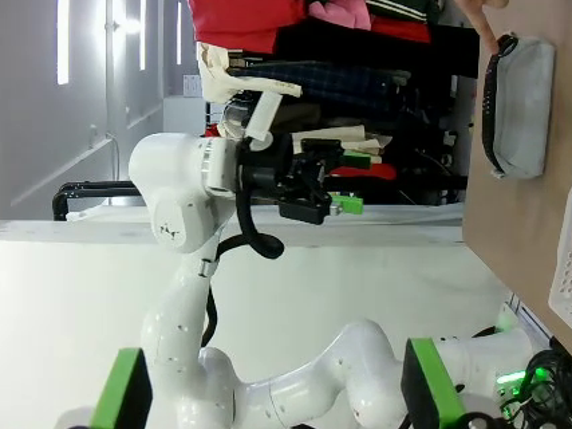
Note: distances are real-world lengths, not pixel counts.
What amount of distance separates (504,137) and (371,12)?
1196 mm

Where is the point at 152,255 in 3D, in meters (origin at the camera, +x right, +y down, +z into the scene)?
(-0.515, 0.157, 1.820)

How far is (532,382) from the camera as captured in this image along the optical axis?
32.02 inches

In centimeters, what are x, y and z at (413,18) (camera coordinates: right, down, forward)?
(48.5, -74.2, 169.9)

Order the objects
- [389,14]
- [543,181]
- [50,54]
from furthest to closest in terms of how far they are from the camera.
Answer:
[50,54], [389,14], [543,181]

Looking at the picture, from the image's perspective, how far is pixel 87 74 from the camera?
343.7cm

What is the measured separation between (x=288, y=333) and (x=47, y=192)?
5.845 ft

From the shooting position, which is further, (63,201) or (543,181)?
(63,201)

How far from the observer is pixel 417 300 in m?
1.96

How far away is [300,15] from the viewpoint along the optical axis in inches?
64.74

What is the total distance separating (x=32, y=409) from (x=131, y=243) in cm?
101.5

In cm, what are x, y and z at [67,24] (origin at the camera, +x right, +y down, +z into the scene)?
(-150.4, -131.7, 295.7)

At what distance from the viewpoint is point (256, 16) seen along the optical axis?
1666 millimetres

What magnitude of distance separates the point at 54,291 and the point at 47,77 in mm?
1556

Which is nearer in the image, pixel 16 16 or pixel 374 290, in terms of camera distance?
pixel 374 290

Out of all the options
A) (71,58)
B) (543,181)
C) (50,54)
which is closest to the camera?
(543,181)

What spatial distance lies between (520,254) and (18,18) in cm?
262.3

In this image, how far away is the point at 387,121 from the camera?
191.9 cm

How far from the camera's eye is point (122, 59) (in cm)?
429.5

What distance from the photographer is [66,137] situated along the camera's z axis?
3077 millimetres

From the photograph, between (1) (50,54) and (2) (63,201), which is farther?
(1) (50,54)

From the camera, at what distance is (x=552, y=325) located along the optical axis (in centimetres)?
63.6

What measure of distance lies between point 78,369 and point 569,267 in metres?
1.96
